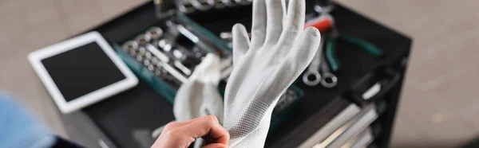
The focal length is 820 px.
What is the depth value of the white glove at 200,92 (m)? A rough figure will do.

1.63 meters

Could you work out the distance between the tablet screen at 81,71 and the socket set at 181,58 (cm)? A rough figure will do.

23 centimeters

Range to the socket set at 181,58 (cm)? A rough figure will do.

180 centimeters

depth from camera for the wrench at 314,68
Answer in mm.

1802 millimeters

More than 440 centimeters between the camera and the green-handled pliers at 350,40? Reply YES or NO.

NO

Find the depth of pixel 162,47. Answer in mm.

1832 millimeters

